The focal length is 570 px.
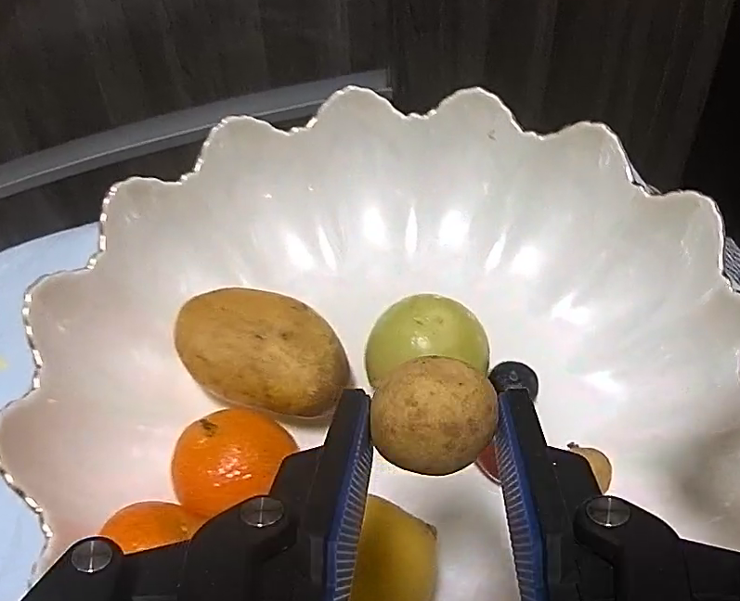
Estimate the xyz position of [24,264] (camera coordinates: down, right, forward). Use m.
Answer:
(-0.018, -0.213, 0.305)

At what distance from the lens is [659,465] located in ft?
0.620

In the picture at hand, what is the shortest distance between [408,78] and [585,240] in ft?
1.151

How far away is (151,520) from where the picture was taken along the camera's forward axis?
153mm

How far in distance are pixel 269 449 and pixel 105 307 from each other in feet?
0.320

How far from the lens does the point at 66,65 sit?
16.60 inches

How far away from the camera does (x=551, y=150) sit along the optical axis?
0.818 ft

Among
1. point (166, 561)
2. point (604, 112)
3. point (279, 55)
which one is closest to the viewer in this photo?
point (166, 561)

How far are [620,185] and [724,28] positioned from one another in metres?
0.483

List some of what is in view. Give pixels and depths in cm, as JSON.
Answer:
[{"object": "white scalloped bowl", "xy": [533, 223], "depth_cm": 25.9}, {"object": "green round fruit", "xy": [430, 326], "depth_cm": 20.2}, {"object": "brown oval fruit", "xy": [259, 349], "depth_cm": 21.2}, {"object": "round brown fruit", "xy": [432, 415], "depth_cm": 10.8}]

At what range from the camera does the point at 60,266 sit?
11.90 inches

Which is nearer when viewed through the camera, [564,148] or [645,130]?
[564,148]

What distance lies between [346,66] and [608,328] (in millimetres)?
379

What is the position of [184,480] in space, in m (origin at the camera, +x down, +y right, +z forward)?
(0.060, -0.063, 0.178)

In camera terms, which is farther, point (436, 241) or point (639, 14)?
point (639, 14)

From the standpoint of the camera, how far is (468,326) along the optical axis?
0.671 ft

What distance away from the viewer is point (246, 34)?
455 millimetres

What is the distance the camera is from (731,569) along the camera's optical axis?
6.4 centimetres
